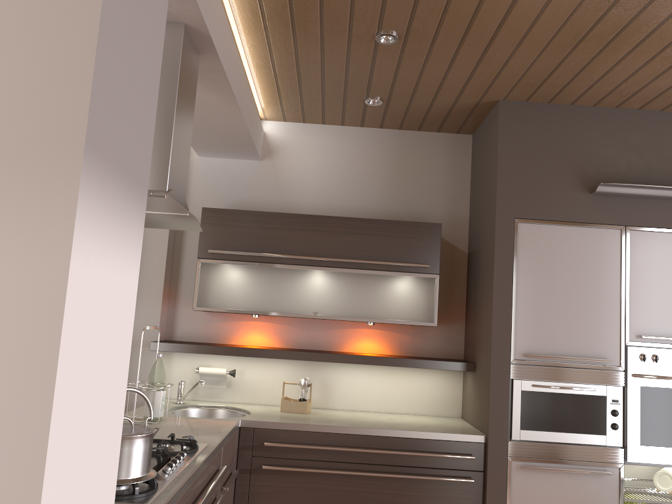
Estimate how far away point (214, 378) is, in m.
3.470
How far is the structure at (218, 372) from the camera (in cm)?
352.7
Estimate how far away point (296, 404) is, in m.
3.338
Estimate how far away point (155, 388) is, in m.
2.762
